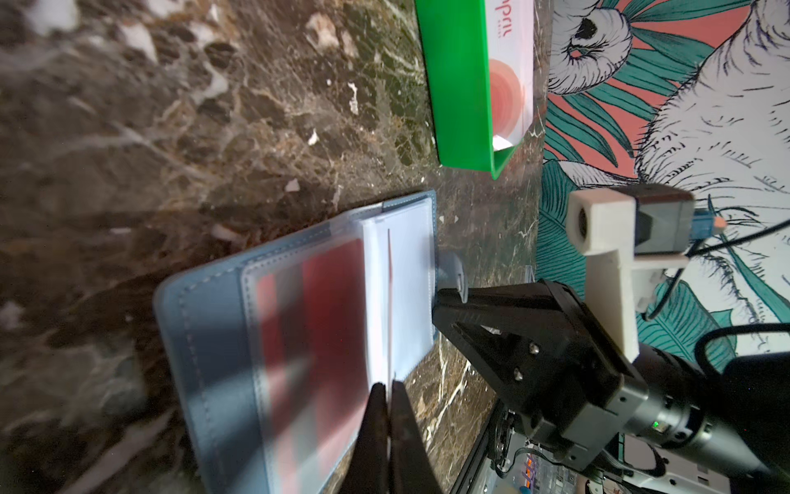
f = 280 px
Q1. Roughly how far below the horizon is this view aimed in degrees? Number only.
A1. 34

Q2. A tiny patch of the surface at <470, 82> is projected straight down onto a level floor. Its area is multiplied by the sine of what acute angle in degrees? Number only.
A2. 12

